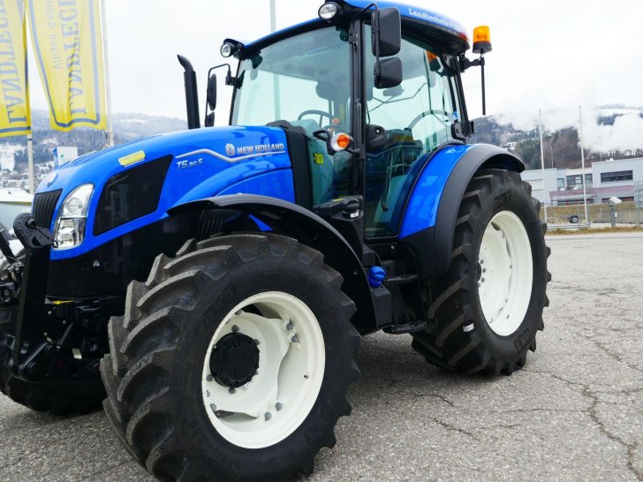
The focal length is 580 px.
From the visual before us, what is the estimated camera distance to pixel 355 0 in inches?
130

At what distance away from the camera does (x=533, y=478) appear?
7.90 feet

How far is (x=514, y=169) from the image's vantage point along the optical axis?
4389 millimetres

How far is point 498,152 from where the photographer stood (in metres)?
4.01

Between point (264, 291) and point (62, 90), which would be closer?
point (264, 291)

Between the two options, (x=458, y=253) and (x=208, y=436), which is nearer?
(x=208, y=436)

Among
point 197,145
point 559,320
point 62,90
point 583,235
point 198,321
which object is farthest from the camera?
point 583,235

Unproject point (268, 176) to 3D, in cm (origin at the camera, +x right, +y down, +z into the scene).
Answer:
(-28, -34, 308)

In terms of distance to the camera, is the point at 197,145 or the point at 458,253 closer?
the point at 197,145

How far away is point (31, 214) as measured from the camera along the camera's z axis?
2.71 m

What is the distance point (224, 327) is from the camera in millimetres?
2509

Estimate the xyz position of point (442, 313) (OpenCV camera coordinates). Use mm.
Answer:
(738, 446, 3574)

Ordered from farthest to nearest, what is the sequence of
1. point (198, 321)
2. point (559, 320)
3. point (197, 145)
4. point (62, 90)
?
point (62, 90) → point (559, 320) → point (197, 145) → point (198, 321)

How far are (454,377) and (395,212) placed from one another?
3.88ft

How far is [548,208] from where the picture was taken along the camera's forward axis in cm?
4730

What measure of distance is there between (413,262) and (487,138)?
2849 mm

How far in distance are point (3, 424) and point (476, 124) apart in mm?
3846

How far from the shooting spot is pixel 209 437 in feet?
7.29

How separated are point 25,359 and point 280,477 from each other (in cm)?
118

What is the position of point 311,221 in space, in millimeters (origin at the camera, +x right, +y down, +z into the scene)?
(-47, -92, 2697)

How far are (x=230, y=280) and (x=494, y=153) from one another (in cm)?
236

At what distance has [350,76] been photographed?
333cm

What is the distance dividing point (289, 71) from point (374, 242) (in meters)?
1.19
